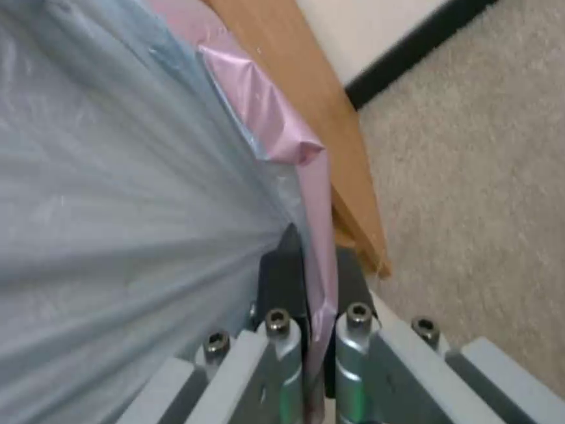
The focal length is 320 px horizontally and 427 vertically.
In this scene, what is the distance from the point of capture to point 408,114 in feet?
1.90

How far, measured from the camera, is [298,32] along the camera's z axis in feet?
1.65

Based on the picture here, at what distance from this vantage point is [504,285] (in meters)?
0.36

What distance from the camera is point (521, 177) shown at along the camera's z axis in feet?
1.30

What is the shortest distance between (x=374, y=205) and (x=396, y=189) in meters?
0.04

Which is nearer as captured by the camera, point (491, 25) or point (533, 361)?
point (533, 361)

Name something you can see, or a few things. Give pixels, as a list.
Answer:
- bag (97,159)

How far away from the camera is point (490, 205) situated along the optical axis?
0.41 metres

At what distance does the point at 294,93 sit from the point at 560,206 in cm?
31.5

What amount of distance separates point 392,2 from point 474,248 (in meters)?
0.37

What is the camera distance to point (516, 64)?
47.5 centimetres

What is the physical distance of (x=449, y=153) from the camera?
1.580 feet

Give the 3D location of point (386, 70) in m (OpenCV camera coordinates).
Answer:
(0.210, -0.214, 0.642)

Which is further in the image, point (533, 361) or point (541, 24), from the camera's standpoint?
point (541, 24)

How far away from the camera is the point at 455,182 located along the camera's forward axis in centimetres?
45.4

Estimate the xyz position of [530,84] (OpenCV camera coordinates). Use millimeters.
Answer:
(350, -136, 447)

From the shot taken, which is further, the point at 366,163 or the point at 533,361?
the point at 366,163

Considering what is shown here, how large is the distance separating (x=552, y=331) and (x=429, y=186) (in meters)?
0.21
